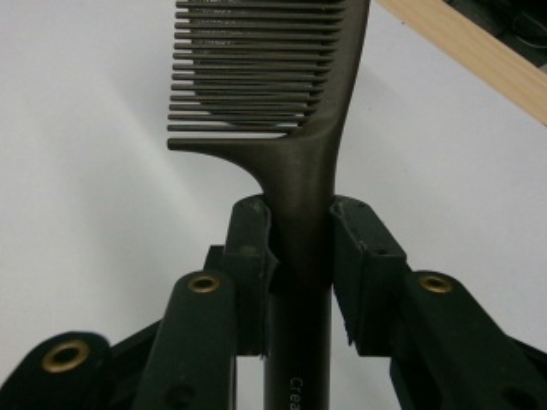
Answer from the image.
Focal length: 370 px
Measured from the camera, the spot at pixel (258, 392) is one hundred seventy-three millimetres away.
The depth at the spot at pixel (36, 128) is two hundred thirty-four millimetres.
The z-distance from the camera to the spot at pixel (149, 281) is one hundred ninety-four millimetres.
